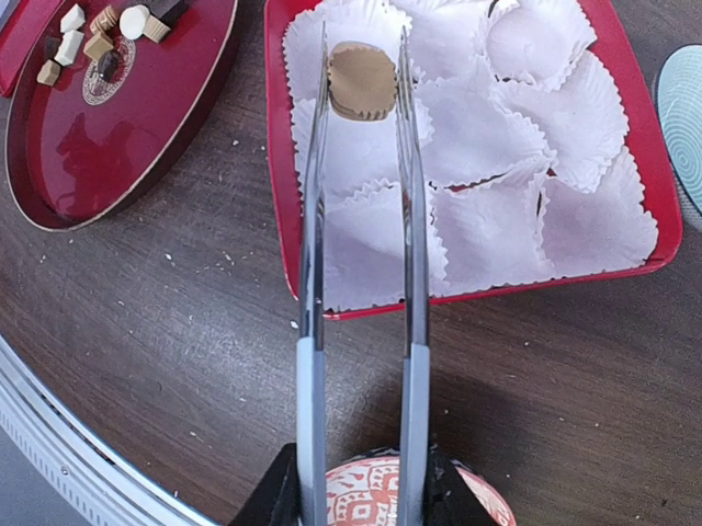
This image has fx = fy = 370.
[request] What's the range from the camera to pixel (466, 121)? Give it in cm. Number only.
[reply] 18.1
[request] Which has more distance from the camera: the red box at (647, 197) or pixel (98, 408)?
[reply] pixel (98, 408)
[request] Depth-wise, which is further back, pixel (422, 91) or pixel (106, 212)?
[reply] pixel (106, 212)
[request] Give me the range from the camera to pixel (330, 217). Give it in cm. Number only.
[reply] 19.9
